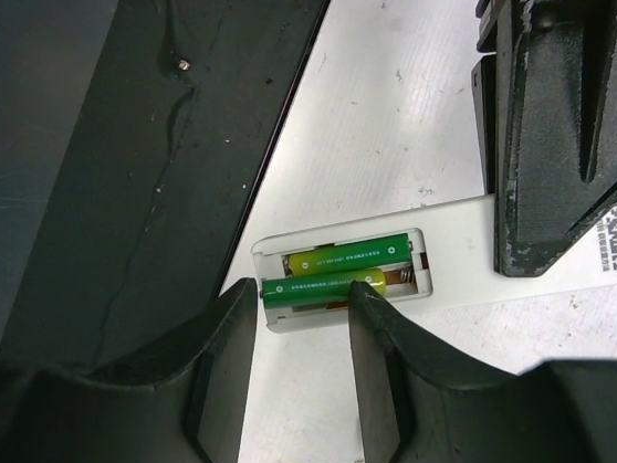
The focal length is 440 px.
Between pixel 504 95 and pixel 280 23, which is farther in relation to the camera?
pixel 280 23

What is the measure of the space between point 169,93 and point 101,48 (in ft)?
0.18

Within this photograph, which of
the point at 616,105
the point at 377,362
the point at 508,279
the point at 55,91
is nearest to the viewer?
the point at 377,362

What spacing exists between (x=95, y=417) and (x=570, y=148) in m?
0.13

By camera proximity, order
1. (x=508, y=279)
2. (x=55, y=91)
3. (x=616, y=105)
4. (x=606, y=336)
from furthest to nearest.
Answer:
1. (x=606, y=336)
2. (x=55, y=91)
3. (x=508, y=279)
4. (x=616, y=105)

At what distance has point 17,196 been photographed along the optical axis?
30.8cm

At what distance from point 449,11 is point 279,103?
144mm

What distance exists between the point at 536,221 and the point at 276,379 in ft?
0.82

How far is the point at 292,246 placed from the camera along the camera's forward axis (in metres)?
0.16

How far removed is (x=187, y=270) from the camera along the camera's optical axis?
0.32 metres

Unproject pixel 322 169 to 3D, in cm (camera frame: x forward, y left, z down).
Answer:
(32.3, -1.0, -4.6)

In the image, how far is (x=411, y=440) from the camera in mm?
61

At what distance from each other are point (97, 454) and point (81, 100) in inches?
12.54

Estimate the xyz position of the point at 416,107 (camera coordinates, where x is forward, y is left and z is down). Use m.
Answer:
(0.325, -0.081, -0.092)

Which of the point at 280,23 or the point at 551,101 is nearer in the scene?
the point at 551,101

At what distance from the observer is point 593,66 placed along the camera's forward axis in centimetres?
11.7

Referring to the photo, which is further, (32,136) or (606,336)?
(606,336)

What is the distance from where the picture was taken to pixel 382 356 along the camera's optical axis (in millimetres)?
85

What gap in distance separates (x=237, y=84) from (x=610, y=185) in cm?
25.3

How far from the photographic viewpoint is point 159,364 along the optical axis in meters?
0.08

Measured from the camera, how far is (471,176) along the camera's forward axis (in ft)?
1.09

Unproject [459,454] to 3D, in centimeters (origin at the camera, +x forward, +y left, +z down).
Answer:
(5.2, -1.8, 2.7)

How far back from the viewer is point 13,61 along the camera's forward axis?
0.991ft
